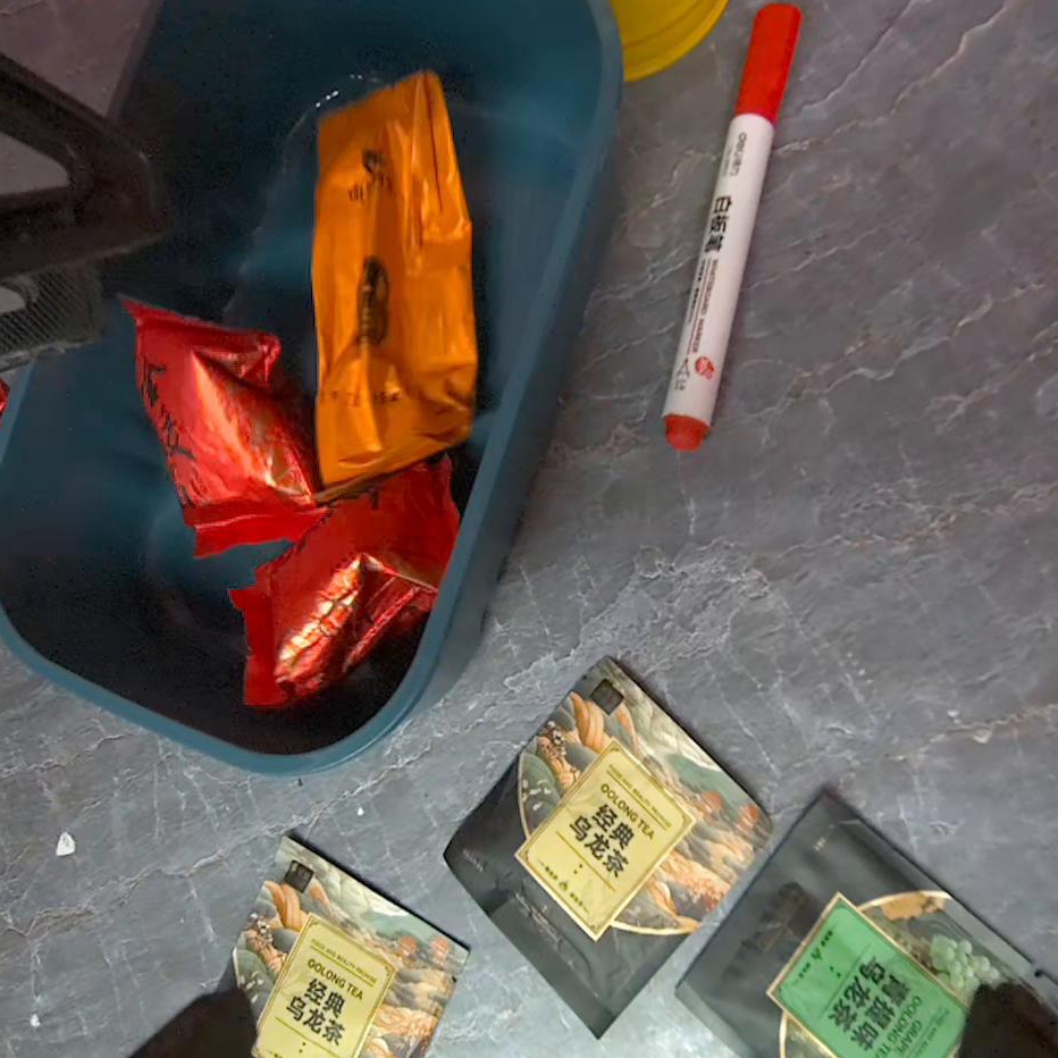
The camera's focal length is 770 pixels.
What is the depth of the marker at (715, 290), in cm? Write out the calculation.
Physical size ≈ 14.6 cm
Edge pixels: (679, 450), (780, 4)
Apparent size = √((780 − 679)² + (450 − 4)²) = 457 px
Depth = focal length × physical size / apparent size = 770 × 14.6 / 457 = 24.6 cm
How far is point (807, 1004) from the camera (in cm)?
24.0
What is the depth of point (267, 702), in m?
0.250
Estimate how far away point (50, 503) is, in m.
0.259
